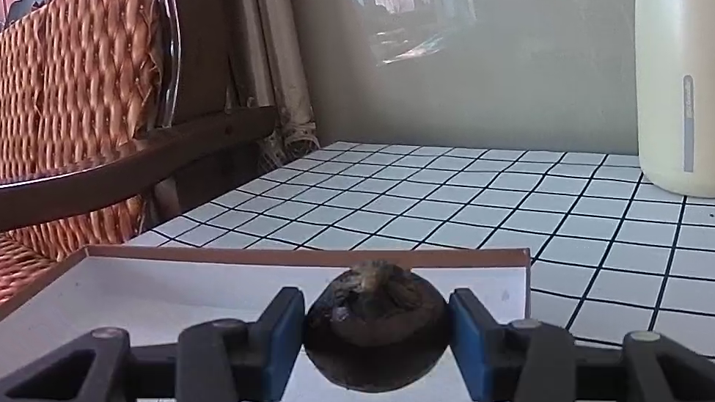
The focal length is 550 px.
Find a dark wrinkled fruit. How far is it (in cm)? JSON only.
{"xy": [375, 330], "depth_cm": 11.7}
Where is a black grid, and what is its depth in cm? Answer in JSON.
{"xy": [713, 293], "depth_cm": 28.9}
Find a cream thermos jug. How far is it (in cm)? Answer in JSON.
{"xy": [705, 75], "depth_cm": 38.1}
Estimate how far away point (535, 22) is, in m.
0.599
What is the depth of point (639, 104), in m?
0.453
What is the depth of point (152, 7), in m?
0.698
